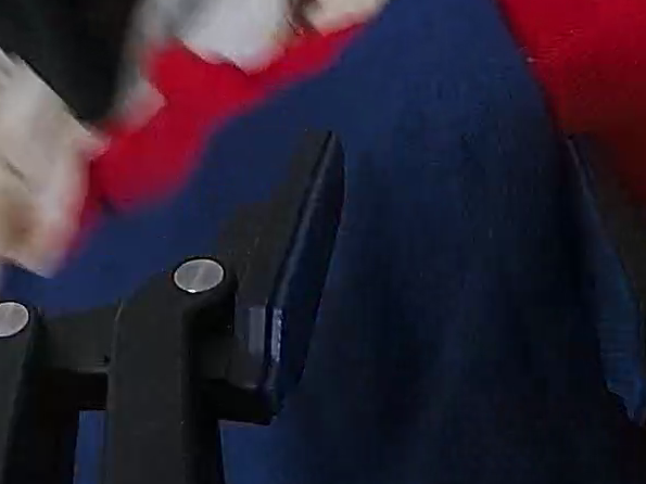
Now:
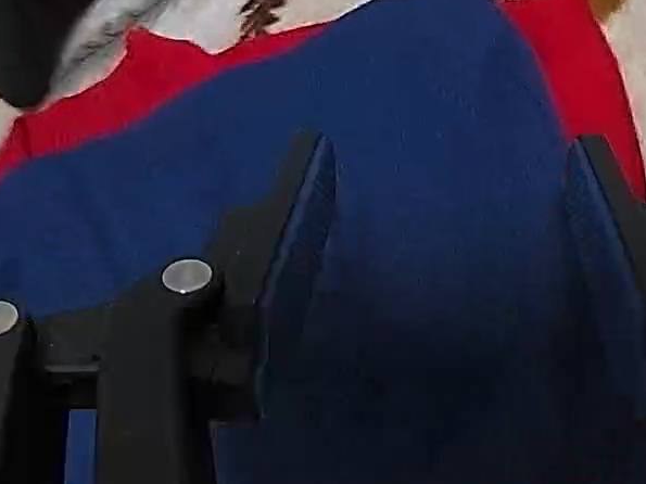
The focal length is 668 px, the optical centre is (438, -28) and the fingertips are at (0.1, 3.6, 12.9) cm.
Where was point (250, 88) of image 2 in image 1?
[288, 108]
